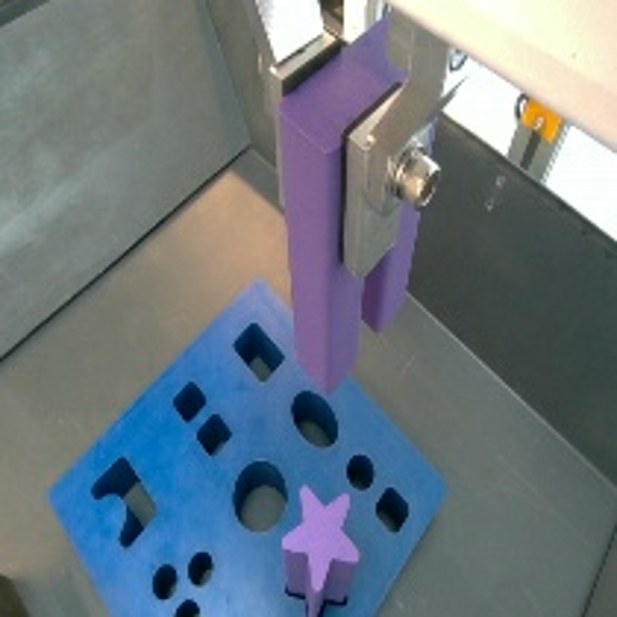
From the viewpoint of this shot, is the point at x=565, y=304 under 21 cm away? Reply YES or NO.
NO
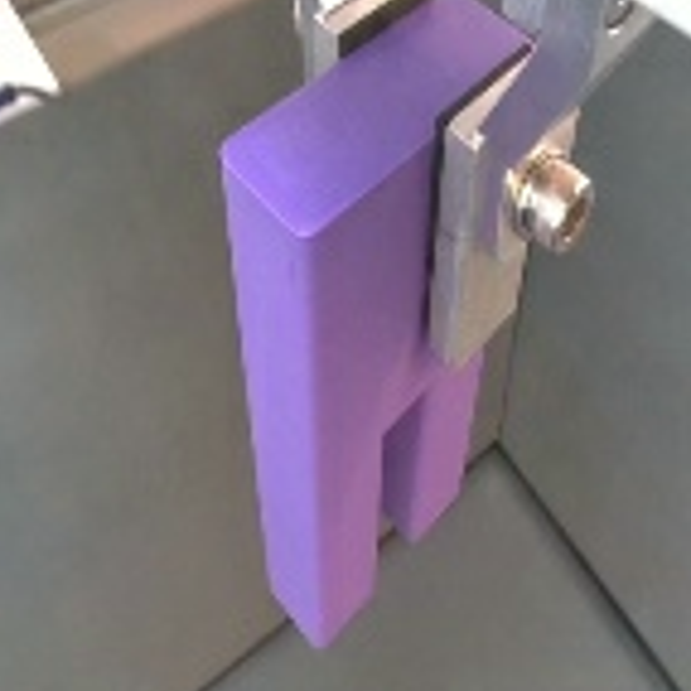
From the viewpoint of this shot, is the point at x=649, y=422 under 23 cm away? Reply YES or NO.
NO
